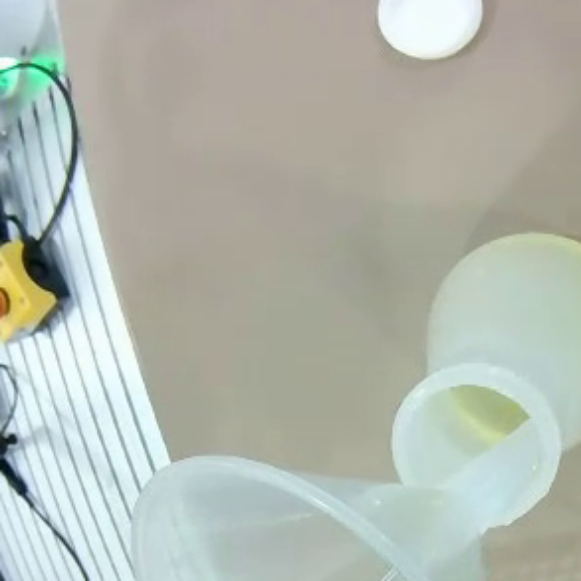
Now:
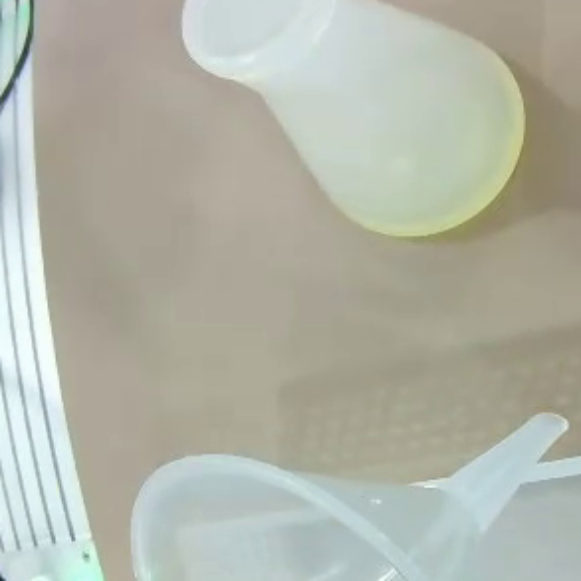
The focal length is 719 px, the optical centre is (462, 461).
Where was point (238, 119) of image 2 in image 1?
[345, 304]
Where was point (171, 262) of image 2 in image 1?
[300, 443]
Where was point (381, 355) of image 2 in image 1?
[519, 536]
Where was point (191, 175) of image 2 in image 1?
[305, 359]
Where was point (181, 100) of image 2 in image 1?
[278, 278]
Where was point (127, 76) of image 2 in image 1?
[213, 246]
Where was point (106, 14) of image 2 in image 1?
[171, 172]
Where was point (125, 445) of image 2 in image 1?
out of view
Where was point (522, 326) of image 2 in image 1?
out of view
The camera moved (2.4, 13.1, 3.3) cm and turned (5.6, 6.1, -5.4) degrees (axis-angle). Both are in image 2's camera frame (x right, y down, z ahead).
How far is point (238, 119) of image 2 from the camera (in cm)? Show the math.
In image 1: (345, 304)
Lens distortion: too large to triangulate
Depth ≈ 35.0 cm
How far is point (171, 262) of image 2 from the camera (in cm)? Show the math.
In image 1: (300, 443)
Lens distortion: too large to triangulate
Depth ≈ 37.3 cm
